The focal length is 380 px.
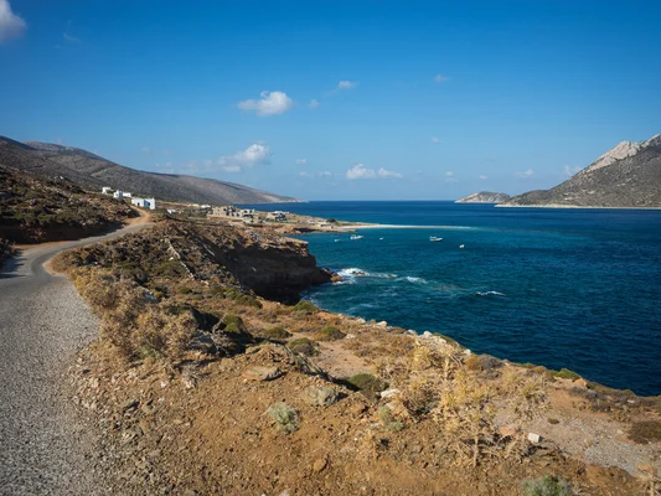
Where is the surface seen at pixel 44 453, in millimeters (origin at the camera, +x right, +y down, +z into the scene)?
(-5556, 3984, 7264)

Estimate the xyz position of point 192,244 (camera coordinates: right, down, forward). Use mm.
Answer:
(-13719, -278, 37545)

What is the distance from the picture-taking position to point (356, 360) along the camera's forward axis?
16.7 m

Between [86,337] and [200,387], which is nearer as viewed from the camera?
[200,387]

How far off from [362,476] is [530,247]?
3184 inches

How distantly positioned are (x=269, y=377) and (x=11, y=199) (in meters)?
43.7

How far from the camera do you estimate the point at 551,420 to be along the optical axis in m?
12.0

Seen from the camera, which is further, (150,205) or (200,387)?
(150,205)

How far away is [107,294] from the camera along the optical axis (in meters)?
13.5

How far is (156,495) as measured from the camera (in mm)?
6328

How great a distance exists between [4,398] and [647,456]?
1656cm

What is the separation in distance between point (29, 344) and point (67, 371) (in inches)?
120

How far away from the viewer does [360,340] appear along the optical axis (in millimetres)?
19490

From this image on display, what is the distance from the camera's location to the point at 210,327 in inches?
632

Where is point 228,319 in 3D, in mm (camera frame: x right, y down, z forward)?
(-4927, 3463, 18268)

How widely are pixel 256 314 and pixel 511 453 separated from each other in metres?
18.0

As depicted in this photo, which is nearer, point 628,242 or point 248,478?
point 248,478

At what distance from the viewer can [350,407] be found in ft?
27.8

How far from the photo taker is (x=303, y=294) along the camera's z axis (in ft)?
142

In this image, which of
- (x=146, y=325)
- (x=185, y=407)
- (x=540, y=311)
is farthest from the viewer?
(x=540, y=311)

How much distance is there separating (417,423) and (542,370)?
12021 mm

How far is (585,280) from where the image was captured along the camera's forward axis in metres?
45.8

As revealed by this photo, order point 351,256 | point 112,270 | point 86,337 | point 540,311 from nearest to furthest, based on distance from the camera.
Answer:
point 86,337
point 112,270
point 540,311
point 351,256
